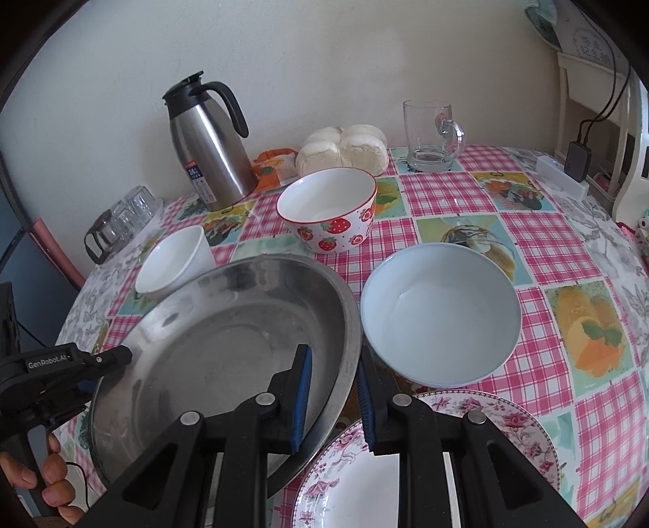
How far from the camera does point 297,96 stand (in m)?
0.409

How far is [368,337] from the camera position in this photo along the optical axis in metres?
0.150

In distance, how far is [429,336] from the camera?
17.3 cm

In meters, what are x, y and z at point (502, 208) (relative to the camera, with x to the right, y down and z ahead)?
(0.236, -0.105, 0.267)

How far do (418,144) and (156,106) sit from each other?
628mm

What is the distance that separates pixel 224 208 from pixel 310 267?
0.350 meters

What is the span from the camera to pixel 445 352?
0.161 meters

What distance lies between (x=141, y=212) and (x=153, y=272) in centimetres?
37.9

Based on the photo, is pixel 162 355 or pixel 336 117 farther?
pixel 336 117

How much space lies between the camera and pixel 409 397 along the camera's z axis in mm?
77

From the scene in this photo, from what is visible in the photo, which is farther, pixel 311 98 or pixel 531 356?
pixel 311 98

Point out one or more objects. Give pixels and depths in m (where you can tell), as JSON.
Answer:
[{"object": "counter", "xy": [540, 244], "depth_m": 0.218}, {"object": "wide bowl", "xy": [440, 313], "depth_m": 0.181}, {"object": "thermos", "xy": [207, 142], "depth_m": 0.349}, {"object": "strawberry bowl", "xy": [329, 211]}, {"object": "small cup", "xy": [175, 264], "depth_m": 0.320}, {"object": "flowered plate", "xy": [517, 426], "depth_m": 0.112}]

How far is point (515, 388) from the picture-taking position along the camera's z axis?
0.145 meters

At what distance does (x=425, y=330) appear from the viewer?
176 millimetres

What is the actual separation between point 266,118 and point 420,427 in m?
0.586

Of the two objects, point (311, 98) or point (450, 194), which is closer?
point (450, 194)

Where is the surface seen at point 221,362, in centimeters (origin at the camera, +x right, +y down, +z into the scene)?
(-8.7, 6.2, 18.1)

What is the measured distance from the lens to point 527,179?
298mm
